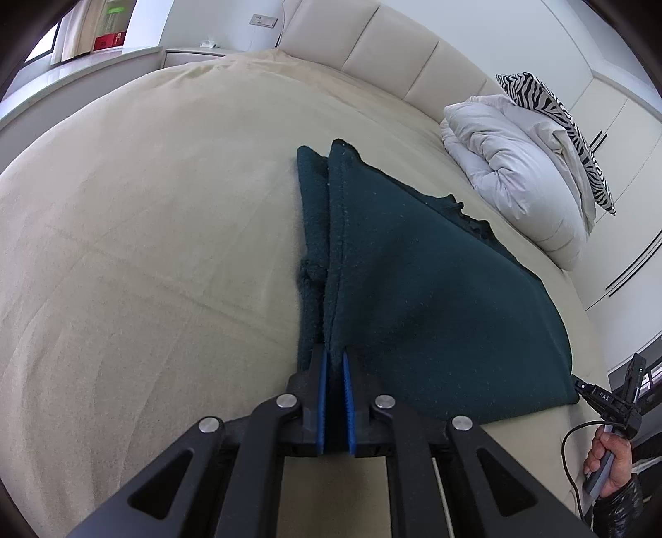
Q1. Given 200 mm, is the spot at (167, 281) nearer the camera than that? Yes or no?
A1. Yes

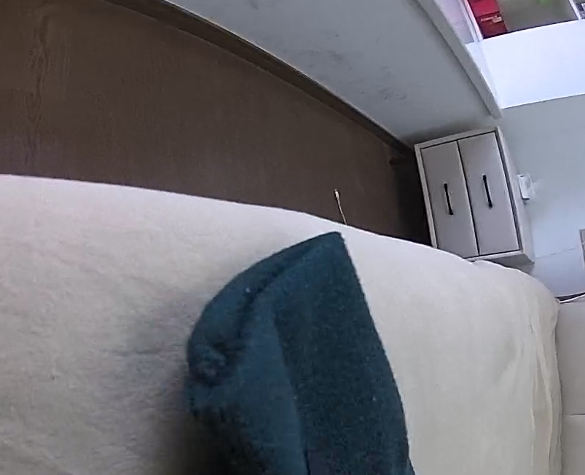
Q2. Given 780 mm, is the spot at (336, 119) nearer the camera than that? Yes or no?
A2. No

